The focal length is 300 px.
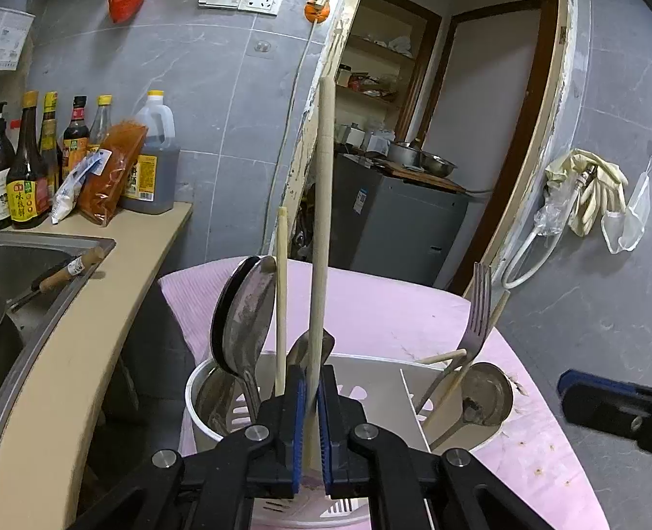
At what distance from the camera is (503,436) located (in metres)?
0.280

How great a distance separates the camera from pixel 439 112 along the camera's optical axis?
1.558 meters

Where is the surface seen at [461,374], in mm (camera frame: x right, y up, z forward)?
(87, -67, 168)

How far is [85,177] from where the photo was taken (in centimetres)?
41.3

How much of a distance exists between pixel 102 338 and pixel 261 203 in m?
0.486

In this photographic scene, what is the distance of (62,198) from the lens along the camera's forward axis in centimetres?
39.2

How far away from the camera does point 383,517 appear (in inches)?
1.80

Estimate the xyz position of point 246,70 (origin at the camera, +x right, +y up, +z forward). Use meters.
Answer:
(-0.156, 0.411, 0.512)

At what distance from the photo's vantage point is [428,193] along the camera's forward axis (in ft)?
3.783

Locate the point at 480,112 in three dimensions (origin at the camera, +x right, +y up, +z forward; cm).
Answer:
(76.5, 77.0, 119.6)

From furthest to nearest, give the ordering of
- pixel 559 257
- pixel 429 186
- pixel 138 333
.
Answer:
pixel 429 186, pixel 559 257, pixel 138 333

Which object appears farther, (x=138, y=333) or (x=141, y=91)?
(x=138, y=333)

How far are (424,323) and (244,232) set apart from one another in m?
0.458

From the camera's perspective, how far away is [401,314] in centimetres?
45.3

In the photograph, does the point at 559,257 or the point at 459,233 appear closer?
the point at 559,257

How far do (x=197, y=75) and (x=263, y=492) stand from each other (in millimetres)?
676

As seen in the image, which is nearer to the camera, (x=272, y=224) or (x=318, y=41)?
(x=318, y=41)

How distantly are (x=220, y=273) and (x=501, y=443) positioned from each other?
0.429 meters

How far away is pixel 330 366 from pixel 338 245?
125.3 cm

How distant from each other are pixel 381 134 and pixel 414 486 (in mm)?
2033

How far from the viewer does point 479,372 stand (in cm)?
16.3

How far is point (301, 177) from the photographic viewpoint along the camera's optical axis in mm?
673

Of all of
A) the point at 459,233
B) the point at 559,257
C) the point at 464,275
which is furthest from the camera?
the point at 459,233
